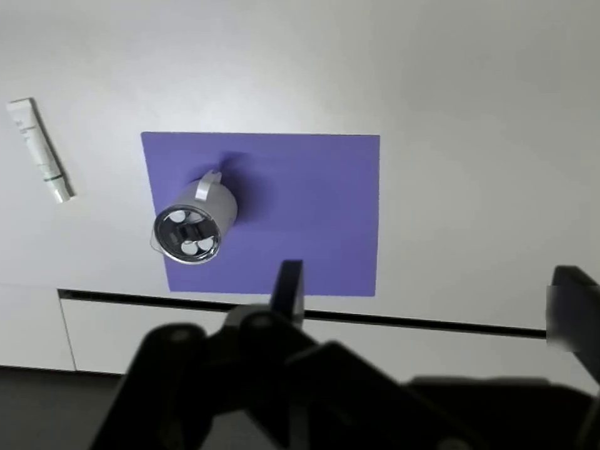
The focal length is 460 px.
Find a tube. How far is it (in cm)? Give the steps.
Position in the image: (38, 147)
Endpoints: (18, 100), (62, 201)
Size in pixels = sqrt((62 - 18)**2 + (201 - 100)**2) = 110 px
Real size ~ 14.2 cm
Depth = focal length * real size / size in pixels = 460 * 14.2 / 110 = 59.4 cm
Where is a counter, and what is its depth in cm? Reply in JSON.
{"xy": [503, 187], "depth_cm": 64.1}
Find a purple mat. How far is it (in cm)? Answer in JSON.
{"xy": [315, 212], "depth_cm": 66.7}
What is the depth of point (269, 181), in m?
0.647
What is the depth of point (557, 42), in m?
0.559
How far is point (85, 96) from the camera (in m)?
0.601
